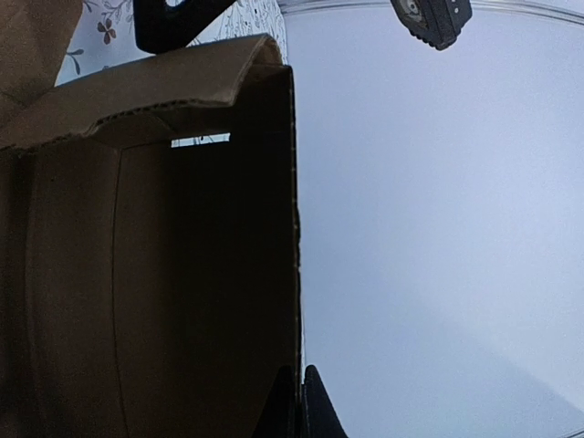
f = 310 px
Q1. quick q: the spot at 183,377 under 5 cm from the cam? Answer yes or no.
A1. No.

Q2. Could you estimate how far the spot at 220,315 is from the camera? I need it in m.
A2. Approx. 0.13 m.

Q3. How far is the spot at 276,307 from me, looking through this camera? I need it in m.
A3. Approx. 0.12 m.

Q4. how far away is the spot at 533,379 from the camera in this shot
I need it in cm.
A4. Approx. 54 cm.

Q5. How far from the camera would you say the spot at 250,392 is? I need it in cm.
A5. Approx. 12 cm.

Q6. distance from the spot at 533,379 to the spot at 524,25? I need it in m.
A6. Approx. 0.91 m.

